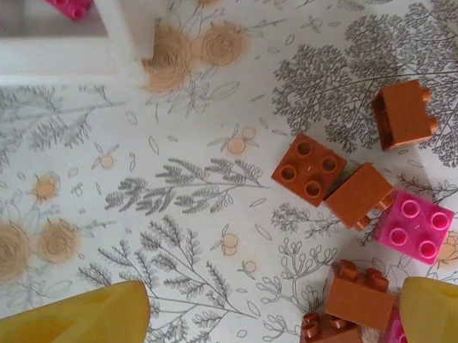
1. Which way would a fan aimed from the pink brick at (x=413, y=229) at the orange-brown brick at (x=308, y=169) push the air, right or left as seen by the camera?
left
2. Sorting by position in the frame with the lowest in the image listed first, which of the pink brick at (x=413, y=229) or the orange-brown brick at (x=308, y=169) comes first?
the pink brick
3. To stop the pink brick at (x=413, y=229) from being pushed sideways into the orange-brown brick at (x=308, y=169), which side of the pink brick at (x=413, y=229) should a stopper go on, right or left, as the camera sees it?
left
